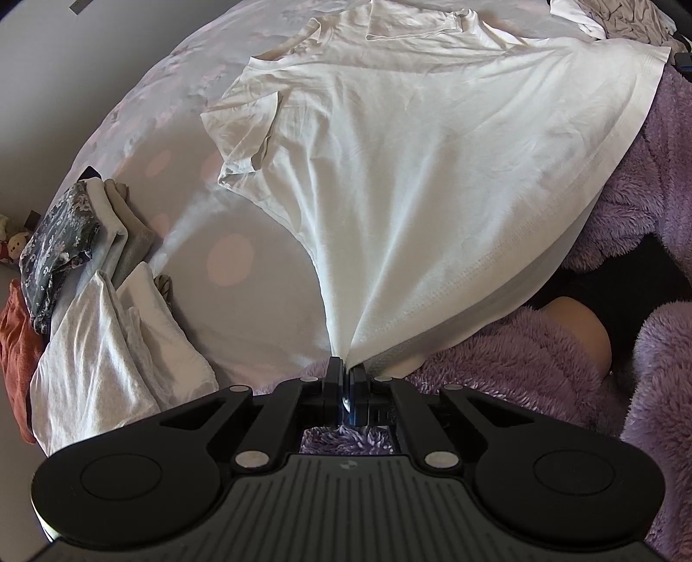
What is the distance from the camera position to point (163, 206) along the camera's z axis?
1.513 ft

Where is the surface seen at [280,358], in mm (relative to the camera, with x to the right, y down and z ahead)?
(-68, 70, 319)

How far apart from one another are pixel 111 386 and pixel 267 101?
1.520 feet

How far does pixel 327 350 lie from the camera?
30.8 cm

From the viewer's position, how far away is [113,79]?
1138 mm

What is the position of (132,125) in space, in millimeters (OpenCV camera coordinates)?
(-594, -455, 657)

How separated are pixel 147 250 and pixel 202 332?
0.18 m

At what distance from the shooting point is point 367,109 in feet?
1.26

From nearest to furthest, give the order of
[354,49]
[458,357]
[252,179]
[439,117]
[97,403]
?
[458,357] < [97,403] < [439,117] < [252,179] < [354,49]

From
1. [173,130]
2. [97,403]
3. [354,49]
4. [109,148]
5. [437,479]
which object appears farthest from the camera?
[109,148]

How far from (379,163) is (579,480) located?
1.169 ft

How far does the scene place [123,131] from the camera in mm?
672

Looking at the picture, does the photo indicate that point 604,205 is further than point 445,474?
Yes

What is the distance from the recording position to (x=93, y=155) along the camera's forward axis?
72.9 cm

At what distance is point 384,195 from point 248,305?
0.631 ft

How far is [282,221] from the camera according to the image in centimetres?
36.7

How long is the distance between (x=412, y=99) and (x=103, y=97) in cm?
186.2

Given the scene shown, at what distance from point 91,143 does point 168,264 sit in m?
0.91

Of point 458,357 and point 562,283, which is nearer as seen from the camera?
point 458,357

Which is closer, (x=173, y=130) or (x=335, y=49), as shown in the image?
(x=335, y=49)

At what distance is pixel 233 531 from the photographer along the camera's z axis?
1.54 inches

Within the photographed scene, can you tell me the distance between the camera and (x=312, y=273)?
1.104 ft

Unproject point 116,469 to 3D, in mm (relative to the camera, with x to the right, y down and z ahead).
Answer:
(-48, 37, 46)
